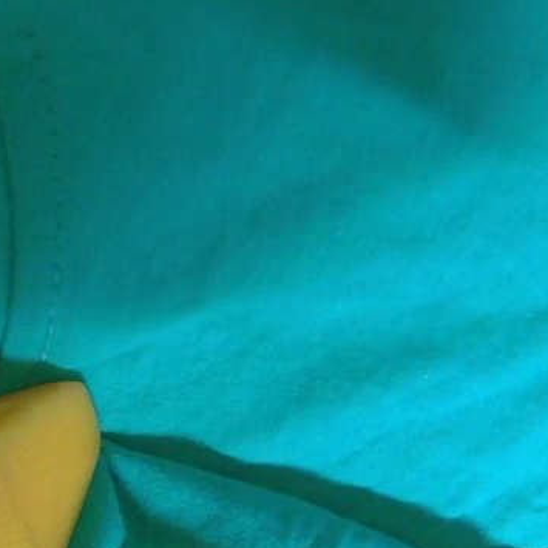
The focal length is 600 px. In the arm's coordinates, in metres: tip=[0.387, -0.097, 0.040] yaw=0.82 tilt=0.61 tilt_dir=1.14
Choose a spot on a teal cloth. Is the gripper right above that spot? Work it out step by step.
Teal cloth: pixel (423, 131)
Spot straight below the gripper: (304, 346)
Error right in the image ≈ 0.025 m
Error up in the image ≈ 0.037 m
Image right, in the arm's axes = (cos(yaw), sin(yaw)) = (cos(0.82), sin(0.82)) = (0.682, 0.731)
Image up, in the arm's axes = (-sin(yaw), cos(yaw)) = (-0.731, 0.682)
Move = error right × image right + error up × image up = 0.025 × (0.682, 0.731) + 0.037 × (-0.731, 0.682) = (-0.010, 0.044) m
Goal = tip + move = (0.387, -0.097) + (-0.010, 0.044) = (0.377, -0.053) m
Distance to move = √((-0.010)² + 0.044²) = 0.045 m
Lined up (within 0.02 m)? 0.045 ≥ 0.02, so no
